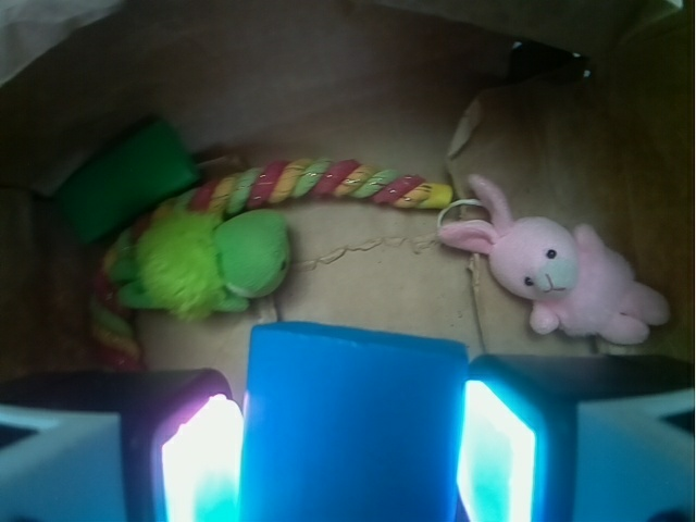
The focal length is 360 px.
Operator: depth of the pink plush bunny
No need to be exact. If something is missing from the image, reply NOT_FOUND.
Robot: It's about 15 centimetres away.
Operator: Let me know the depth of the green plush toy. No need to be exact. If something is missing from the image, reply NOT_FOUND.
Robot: Depth: 14 centimetres.
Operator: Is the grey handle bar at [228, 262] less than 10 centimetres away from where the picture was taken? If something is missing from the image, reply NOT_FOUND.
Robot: NOT_FOUND
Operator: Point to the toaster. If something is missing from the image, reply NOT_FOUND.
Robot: NOT_FOUND
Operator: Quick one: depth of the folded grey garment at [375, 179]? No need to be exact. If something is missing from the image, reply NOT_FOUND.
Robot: NOT_FOUND
